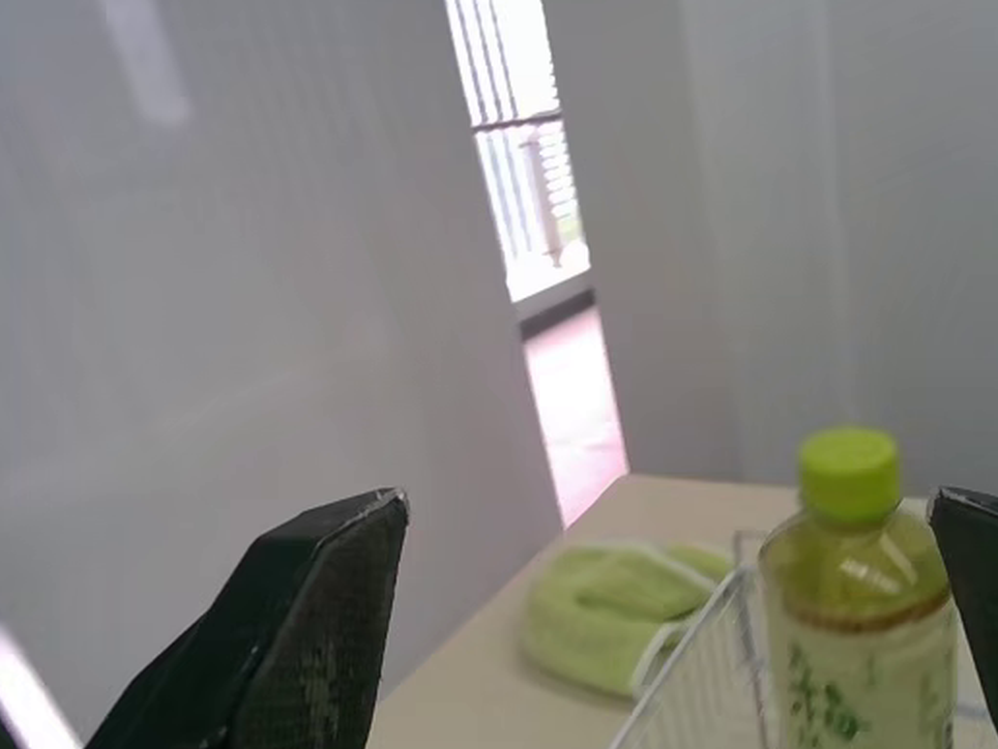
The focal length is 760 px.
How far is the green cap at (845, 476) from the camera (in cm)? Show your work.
Real size ≈ 2.6 cm
Edge pixels: (801, 476), (898, 476)
Size in pixels = 898 - 801 = 97 px
Distance = focal length * real size / size in pixels = 760 * 2.6 / 97 = 20.4 cm
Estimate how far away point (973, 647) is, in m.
0.093
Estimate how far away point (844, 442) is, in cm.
21.5
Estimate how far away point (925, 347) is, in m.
0.845
